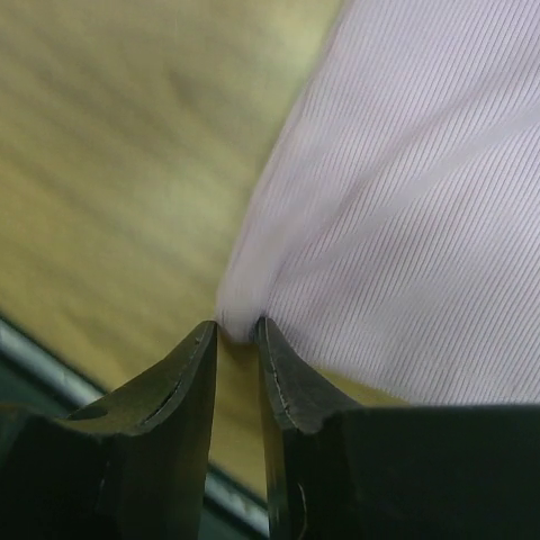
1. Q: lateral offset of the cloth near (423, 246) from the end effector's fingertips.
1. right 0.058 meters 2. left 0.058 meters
1
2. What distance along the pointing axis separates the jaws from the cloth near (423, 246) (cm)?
1.3 centimeters
